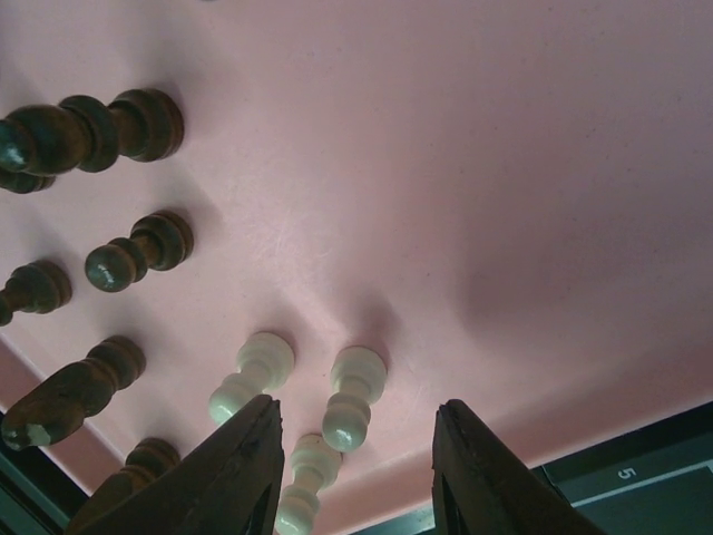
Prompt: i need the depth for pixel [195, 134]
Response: Approximately 108 millimeters.

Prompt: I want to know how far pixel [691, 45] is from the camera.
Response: Approximately 82 millimeters.

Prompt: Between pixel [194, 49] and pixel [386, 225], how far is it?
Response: Approximately 61 millimeters.

